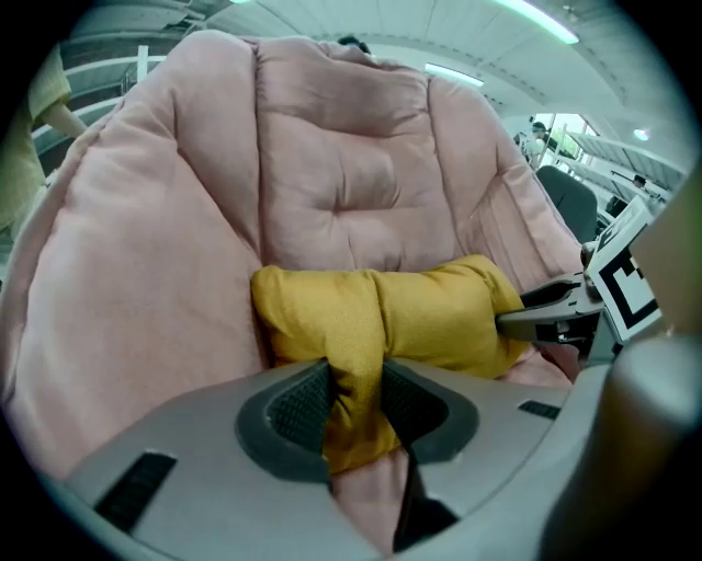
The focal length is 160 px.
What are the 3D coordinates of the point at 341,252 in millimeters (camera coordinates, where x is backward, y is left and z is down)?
(-239, 19, -39)

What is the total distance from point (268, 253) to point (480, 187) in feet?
1.291

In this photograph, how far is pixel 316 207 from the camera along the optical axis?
0.220 metres

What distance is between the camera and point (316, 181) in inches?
8.31

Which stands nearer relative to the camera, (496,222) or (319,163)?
(319,163)

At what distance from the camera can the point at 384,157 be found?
0.830 feet

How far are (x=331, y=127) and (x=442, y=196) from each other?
9.34 inches

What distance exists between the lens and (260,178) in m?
0.183

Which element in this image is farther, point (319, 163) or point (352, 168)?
point (352, 168)

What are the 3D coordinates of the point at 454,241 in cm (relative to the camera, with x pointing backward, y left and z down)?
(-30.1, -20.0, -7.6)

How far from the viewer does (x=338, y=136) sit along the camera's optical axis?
223 millimetres

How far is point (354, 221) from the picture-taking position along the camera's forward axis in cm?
26.0

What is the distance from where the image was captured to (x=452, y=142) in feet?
0.832

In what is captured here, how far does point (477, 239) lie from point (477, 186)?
10.8 cm

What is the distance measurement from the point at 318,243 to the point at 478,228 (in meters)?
0.296

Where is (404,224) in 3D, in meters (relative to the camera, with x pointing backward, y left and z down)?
(-0.282, -0.088, -0.099)

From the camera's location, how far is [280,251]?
7.90 inches

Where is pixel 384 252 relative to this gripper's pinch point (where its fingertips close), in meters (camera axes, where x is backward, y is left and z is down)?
(-0.156, -0.040, -0.097)

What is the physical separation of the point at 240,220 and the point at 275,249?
0.180ft

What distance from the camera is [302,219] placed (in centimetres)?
20.8

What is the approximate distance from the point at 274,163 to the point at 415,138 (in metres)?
0.266

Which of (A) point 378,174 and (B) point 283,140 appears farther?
(A) point 378,174

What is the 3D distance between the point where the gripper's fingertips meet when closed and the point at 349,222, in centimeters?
20.6

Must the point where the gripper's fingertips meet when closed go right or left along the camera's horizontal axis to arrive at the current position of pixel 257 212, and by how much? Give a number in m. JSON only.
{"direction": "left", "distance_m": 0.130}

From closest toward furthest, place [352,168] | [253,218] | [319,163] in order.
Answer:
[253,218], [319,163], [352,168]

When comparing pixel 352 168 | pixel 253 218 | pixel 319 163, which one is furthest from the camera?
pixel 352 168
